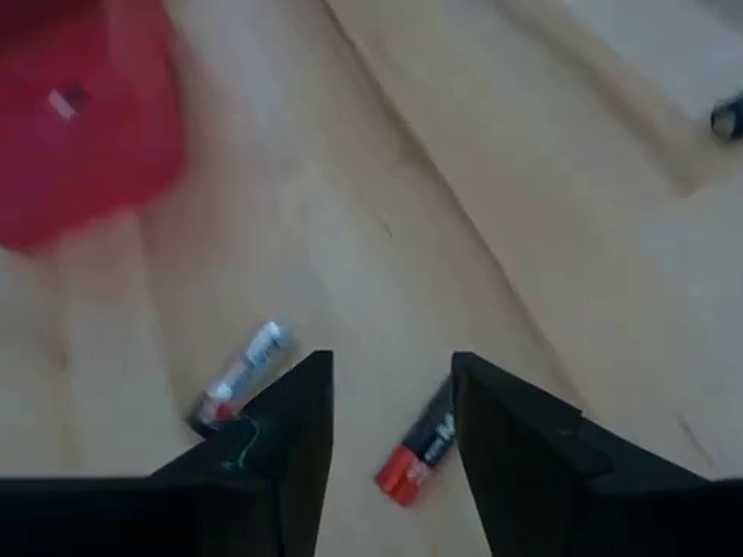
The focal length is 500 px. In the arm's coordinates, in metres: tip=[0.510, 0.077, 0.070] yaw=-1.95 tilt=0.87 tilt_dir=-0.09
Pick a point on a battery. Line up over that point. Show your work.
Battery: at (420, 454)
Spot straight below the gripper: (440, 421)
Offset right in the picture: about -0.008 m
Offset up in the picture: about -0.011 m
Picture right, in the arm's axes = (cos(yaw), sin(yaw)) = (cos(-1.95), sin(-1.95)) = (-0.370, -0.929)
Picture up, in the arm's axes = (-sin(yaw), cos(yaw)) = (0.929, -0.370)
Move = offset right * picture right + offset up * picture up = -0.008 * (-0.370, -0.929) + (-0.011) * (0.929, -0.370) = (-0.007, 0.012) m
New position = tip + move = (0.510, 0.077) + (-0.007, 0.012) = (0.503, 0.089) m
Length of the move = sqrt((-0.007)^2 + 0.012^2) = 0.014 m
Lined up before moving (within 0.02 m)? 0.014 < 0.02, so yes
